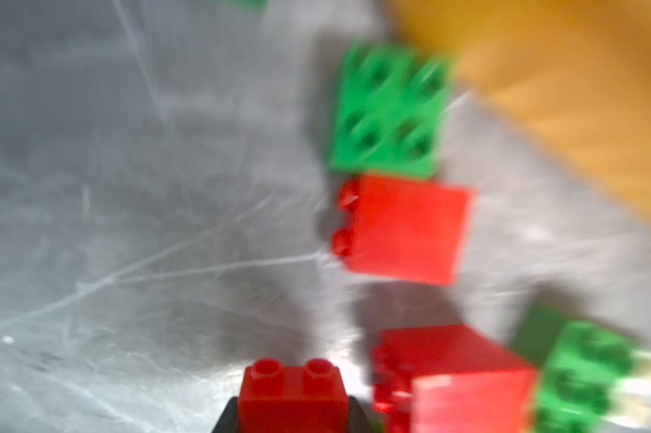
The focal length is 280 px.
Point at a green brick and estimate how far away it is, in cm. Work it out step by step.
Position in the image: (394, 89)
Edge pixels: (338, 106), (441, 118)
Size in pixels = √((441 - 338)² + (118 - 106)²) = 104 px
Real size ≈ 3.1 cm
Depth = focal length · real size / size in pixels = 280 · 3.1 / 104 = 8.3 cm
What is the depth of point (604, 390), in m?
0.10
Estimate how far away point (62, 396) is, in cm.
11.2
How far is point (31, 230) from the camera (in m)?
0.10
